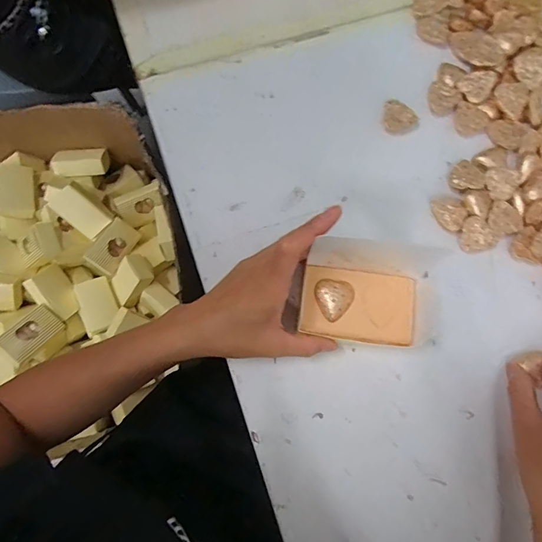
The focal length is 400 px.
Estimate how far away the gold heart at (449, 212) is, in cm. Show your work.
Edge pixels: (431, 212), (468, 212)
Physical size ≈ 3.4 cm
Apparent size = 468 − 431 = 37 px
Distance from the camera = focal length × physical size / apparent size = 400 × 3.4 / 37 = 36.8 cm
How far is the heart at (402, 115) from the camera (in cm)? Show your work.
Edge pixels: (381, 118), (418, 118)
Physical size ≈ 3.7 cm
Apparent size = 418 − 381 = 37 px
Distance from the camera = focal length × physical size / apparent size = 400 × 3.7 / 37 = 40.0 cm
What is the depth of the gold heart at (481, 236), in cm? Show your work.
Edge pixels: (457, 238), (499, 238)
Physical size ≈ 3.9 cm
Apparent size = 499 − 457 = 42 px
Distance from the camera = focal length × physical size / apparent size = 400 × 3.9 / 42 = 37.1 cm
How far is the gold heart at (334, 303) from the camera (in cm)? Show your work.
Edge pixels: (333, 279), (333, 322)
Physical size ≈ 3.6 cm
Apparent size = 322 − 279 = 43 px
Distance from the camera = focal length × physical size / apparent size = 400 × 3.6 / 43 = 33.5 cm
